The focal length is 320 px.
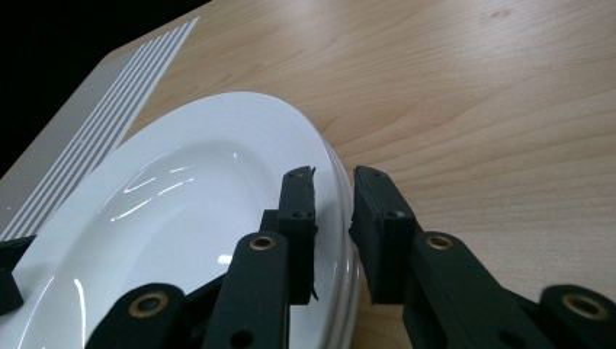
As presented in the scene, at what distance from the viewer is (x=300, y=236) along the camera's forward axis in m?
0.074

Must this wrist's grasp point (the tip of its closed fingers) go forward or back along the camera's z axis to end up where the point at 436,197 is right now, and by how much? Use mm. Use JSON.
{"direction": "forward", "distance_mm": 40}

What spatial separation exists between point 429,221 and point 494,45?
0.391 feet

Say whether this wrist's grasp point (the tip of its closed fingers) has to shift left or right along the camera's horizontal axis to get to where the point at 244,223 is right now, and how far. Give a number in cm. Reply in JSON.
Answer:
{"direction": "left", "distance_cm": 4.1}

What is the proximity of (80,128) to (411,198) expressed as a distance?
508 mm

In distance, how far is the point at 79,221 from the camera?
0.200 meters

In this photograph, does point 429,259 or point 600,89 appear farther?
point 600,89

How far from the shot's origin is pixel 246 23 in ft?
1.280

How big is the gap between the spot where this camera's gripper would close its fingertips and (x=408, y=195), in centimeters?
6.3

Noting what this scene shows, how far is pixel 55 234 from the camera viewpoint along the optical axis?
0.647 feet

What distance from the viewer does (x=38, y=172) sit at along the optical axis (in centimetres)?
45.1

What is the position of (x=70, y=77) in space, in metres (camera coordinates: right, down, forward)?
(-0.874, -0.355, 1.155)

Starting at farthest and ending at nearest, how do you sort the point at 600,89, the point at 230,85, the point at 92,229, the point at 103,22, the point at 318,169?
the point at 103,22, the point at 230,85, the point at 92,229, the point at 600,89, the point at 318,169

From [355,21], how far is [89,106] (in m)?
0.465

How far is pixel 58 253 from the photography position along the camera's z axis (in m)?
0.191

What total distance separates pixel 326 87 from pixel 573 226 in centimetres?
17.1

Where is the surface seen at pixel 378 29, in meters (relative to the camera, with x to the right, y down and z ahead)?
(0.056, -0.114, 0.250)

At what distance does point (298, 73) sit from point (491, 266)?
20.6 cm

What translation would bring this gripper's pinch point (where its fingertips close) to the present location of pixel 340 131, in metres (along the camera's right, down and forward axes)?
(0.013, -0.034, 0.095)

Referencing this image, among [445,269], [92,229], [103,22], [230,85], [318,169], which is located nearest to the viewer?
[445,269]

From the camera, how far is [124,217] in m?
0.201

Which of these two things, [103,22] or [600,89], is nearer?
[600,89]

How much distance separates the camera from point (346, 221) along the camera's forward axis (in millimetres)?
96

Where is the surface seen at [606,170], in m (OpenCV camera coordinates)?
(0.119, -0.001, 0.125)

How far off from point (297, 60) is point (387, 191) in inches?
8.89

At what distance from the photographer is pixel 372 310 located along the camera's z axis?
0.134m

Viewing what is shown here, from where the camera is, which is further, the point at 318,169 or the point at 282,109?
the point at 282,109
